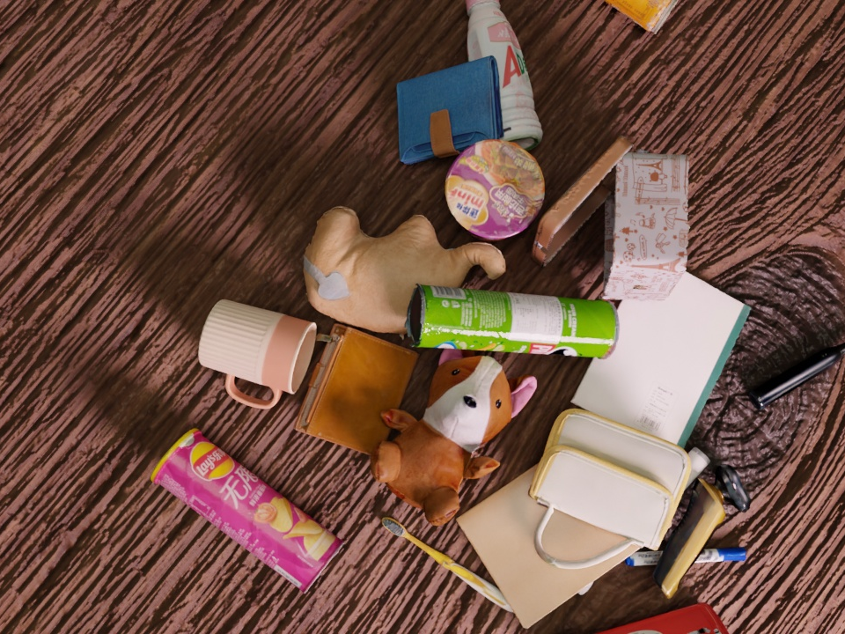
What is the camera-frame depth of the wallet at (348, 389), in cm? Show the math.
Edges: (376, 337), (336, 444)
Physical size across the line of sight ~ 13.1 cm
Size in the image = sqrt((376 - 336)**2 + (444 - 337)**2) = 114 px
Focal length ~ 810 px
Distance = focal length * physical size / size in the image = 810 * 13.1 / 114 = 93.1 cm
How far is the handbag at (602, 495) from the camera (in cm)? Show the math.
Edges: (616, 422), (561, 569)
Physical size across the line of sight ~ 17.7 cm
Size in the image = sqrt((616 - 561)**2 + (569 - 422)**2) = 157 px
Distance = focal length * physical size / size in the image = 810 * 17.7 / 157 = 91.3 cm
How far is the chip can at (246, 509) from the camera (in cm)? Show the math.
Edges: (168, 449), (324, 568)
Physical size across the line of sight ~ 21.6 cm
Size in the image = sqrt((324 - 168)**2 + (568 - 449)**2) = 196 px
Distance = focal length * physical size / size in the image = 810 * 21.6 / 196 = 89.3 cm
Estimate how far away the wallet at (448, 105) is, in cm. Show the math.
Edges: (398, 126), (499, 96)
Physical size across the line of sight ~ 12.4 cm
Size in the image = sqrt((499 - 398)**2 + (126 - 96)**2) = 105 px
Distance = focal length * physical size / size in the image = 810 * 12.4 / 105 = 95.7 cm
